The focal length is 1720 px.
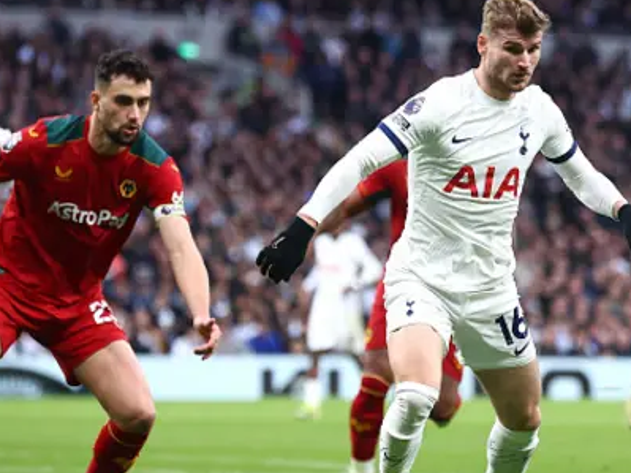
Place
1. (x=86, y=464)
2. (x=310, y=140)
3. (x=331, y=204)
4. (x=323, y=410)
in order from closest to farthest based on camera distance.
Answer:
(x=331, y=204) → (x=86, y=464) → (x=323, y=410) → (x=310, y=140)

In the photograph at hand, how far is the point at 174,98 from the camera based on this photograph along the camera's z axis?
34561 millimetres

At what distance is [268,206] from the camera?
1262 inches

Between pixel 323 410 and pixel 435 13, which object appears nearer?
pixel 323 410

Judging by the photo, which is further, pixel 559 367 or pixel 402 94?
pixel 402 94

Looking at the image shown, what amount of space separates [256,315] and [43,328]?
67.5 feet

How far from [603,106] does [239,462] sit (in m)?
25.3

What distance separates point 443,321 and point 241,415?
1509 cm

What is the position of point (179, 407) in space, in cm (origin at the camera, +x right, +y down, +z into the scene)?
(-199, 249, 2506)

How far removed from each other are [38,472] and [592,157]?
24.3 m

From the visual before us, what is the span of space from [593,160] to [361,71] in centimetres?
544

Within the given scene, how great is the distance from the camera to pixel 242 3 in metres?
38.9

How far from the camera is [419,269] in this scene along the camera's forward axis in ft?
26.1

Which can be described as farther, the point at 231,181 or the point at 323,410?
the point at 231,181

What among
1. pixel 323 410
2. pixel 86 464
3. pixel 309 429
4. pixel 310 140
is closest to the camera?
pixel 86 464

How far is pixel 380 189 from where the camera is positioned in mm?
11004

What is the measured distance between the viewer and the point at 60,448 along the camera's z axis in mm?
16149

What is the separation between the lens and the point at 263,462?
48.1 feet

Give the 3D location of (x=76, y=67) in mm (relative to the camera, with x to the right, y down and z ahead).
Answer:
(-4756, -3371, 34245)

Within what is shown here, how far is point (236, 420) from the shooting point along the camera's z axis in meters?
21.6

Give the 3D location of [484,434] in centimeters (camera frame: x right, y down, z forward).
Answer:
(182, 212, 1850)

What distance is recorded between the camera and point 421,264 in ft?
26.1

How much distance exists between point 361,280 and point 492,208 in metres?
16.8
